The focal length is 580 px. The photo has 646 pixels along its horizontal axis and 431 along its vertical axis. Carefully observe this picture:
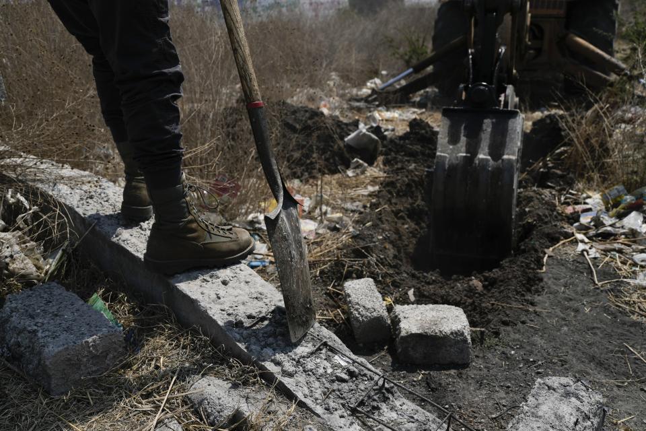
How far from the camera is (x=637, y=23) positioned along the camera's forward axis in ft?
15.7

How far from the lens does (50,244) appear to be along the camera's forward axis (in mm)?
3211

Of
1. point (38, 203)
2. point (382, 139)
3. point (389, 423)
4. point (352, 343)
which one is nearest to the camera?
point (389, 423)

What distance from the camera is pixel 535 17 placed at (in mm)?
5777

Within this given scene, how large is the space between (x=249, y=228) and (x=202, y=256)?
1163mm

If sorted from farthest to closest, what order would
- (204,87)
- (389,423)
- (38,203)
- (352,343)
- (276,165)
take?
(204,87) > (38,203) > (352,343) > (276,165) > (389,423)

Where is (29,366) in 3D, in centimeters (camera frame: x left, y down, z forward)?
(111, 57, 220)

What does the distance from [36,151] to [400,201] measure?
8.00 ft

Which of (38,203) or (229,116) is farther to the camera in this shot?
(229,116)

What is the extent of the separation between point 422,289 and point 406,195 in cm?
141

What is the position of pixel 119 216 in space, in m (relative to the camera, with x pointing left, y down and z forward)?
(1.07, 0.01, 3.05)

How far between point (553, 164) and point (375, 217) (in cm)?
185

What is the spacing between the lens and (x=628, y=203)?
391 centimetres

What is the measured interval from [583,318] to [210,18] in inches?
149

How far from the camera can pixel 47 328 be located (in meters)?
2.23

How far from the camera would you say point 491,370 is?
2.55 meters

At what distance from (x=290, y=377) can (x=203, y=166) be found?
1.94 meters

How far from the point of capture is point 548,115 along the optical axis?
17.9 ft

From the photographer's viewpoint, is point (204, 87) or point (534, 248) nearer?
point (534, 248)

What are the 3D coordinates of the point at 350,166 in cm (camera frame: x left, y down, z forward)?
(-25, -43, 516)

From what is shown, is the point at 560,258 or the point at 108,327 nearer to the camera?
the point at 108,327

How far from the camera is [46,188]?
10.8ft

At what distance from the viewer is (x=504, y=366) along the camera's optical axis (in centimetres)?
258
